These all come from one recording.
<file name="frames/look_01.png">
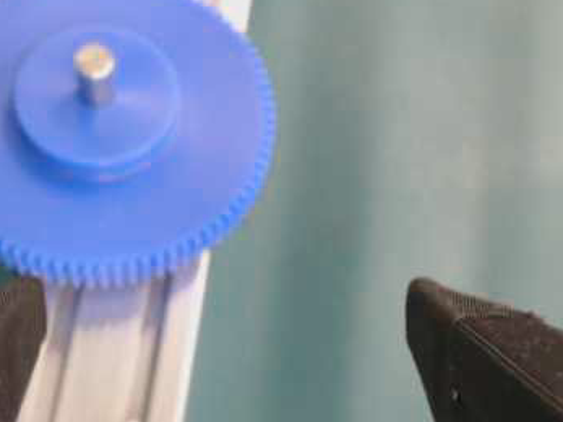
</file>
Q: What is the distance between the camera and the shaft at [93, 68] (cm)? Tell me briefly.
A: Depth: 32.9 cm.
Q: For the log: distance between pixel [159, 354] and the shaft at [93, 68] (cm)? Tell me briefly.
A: Roughly 9.6 cm in a straight line.
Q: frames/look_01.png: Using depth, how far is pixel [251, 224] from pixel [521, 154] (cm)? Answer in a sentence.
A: It comes to 11.9 cm.
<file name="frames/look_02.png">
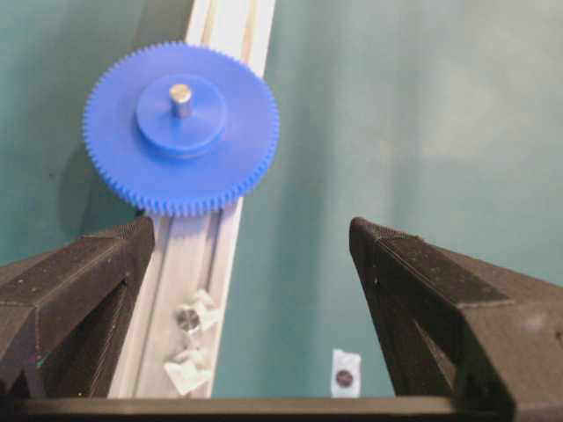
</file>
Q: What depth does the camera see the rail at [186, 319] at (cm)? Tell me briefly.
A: About 31.1 cm.
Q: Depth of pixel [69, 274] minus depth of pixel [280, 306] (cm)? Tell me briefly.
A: Around -23.6 cm, I think.
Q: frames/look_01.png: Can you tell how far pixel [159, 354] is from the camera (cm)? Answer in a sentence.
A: Its depth is about 34.2 cm.
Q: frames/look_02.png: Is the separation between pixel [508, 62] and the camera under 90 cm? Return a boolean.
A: True
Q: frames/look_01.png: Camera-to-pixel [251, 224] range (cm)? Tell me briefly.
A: Close to 40.0 cm.
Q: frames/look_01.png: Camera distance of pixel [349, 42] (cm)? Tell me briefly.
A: About 45.5 cm from the camera.
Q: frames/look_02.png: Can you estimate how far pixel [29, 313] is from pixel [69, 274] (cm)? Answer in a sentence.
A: It comes to 2.0 cm.
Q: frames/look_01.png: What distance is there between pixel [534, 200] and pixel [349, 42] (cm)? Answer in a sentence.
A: The distance is about 10.6 cm.
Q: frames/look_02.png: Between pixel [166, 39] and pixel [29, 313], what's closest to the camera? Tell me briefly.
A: Looks like pixel [29, 313].
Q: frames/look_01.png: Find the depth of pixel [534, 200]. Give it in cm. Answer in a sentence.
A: The depth is 41.9 cm.
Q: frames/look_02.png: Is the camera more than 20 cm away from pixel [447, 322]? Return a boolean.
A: False
